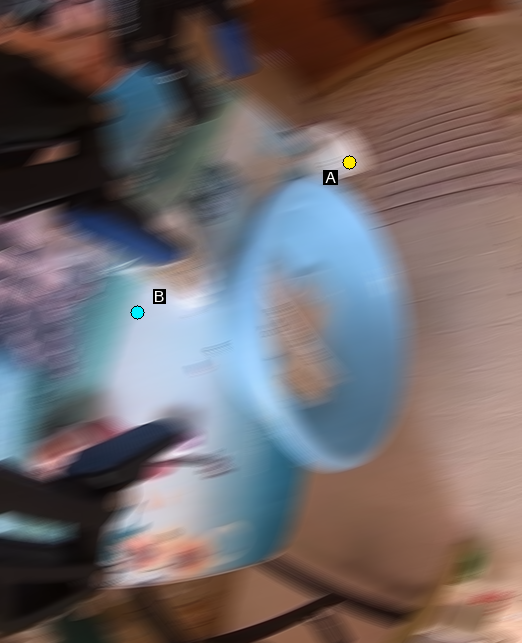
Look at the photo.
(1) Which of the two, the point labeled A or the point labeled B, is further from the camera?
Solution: the point labeled A
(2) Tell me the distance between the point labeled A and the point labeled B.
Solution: 326 mm
